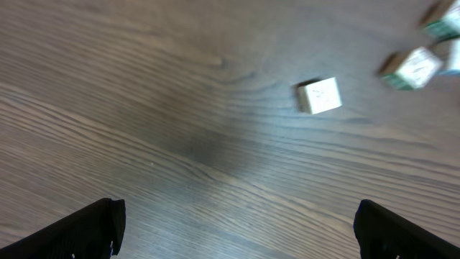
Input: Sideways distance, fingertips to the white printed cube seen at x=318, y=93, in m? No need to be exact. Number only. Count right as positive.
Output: 0.09
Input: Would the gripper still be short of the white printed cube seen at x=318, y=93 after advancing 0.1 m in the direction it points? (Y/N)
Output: Y
